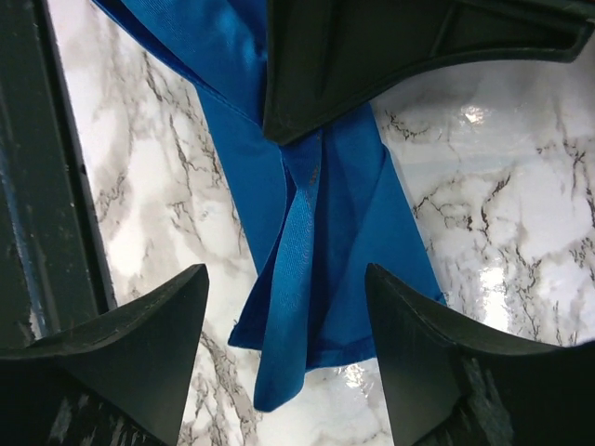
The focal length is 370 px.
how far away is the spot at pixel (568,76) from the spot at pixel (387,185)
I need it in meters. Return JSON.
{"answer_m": 0.083}
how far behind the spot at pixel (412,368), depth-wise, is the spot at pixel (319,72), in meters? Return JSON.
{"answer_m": 0.055}
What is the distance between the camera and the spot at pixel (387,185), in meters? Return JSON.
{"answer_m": 0.173}
